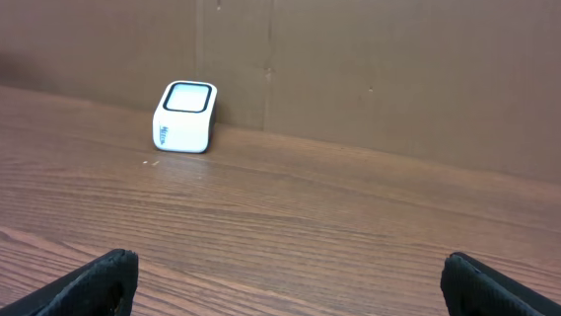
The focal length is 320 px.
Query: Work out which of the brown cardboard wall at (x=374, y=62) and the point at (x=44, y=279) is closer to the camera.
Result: the point at (x=44, y=279)
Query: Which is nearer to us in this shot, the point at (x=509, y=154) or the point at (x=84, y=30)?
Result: the point at (x=509, y=154)
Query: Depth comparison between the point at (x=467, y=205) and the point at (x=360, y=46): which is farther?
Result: the point at (x=360, y=46)
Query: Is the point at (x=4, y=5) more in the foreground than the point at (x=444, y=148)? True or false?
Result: false
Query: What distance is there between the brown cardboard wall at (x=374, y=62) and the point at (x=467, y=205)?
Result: 281 millimeters
